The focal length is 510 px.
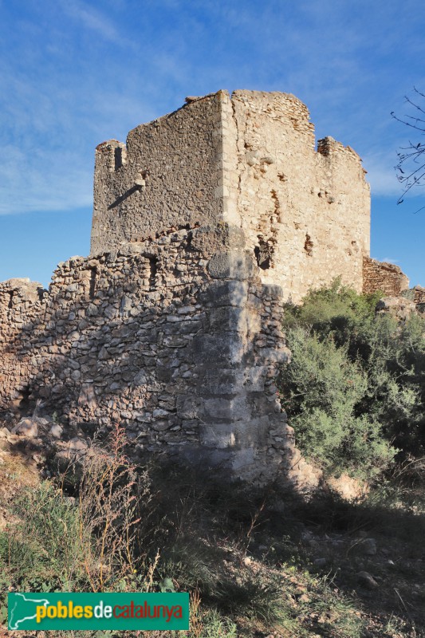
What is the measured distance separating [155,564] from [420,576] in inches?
98.2

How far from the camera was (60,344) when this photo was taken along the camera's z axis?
24.0 feet

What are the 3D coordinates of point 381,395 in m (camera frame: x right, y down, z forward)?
(2.66, 1.21, 7.96)

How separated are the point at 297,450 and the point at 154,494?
248 cm

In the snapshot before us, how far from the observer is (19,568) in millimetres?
3084

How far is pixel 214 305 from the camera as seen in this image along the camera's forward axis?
18.4 feet

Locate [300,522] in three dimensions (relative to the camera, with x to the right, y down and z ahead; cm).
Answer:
(90, 208, 517)

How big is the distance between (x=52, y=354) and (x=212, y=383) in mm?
3074

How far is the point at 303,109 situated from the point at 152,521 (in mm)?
12424

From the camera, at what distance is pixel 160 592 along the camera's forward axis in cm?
288

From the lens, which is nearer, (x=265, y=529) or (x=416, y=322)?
(x=265, y=529)

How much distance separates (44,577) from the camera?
3.05m

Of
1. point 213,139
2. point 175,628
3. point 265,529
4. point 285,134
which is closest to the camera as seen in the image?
point 175,628

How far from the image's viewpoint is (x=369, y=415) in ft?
25.4

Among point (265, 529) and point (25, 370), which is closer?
point (265, 529)

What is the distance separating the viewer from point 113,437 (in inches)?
231

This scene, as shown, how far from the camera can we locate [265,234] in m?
12.6

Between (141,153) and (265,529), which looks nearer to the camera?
(265,529)

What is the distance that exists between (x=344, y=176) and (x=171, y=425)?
39.1 feet

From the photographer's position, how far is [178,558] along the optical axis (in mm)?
3473

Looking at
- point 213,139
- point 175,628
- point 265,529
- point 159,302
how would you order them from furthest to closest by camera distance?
point 213,139 > point 159,302 > point 265,529 > point 175,628

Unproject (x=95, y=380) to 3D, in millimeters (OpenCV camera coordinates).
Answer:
(-1534, 809, 6621)

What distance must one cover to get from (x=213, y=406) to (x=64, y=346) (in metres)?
2.84
